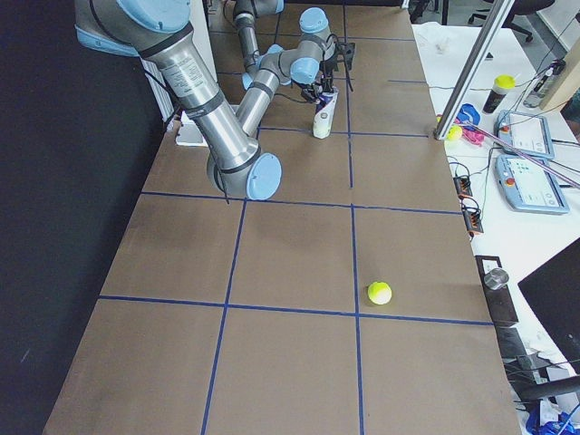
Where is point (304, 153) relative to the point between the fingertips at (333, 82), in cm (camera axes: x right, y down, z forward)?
-10.4, 23.6, 15.9
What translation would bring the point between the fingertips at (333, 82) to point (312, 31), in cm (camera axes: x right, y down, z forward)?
-10.0, -2.6, -29.8
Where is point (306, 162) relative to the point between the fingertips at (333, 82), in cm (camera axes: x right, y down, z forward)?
-9.4, 27.9, 12.7
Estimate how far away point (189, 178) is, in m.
1.314
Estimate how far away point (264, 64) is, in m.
1.026
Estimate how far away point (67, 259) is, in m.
1.012
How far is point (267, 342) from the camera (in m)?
0.961
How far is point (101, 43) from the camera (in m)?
0.638
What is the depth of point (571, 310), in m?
0.841
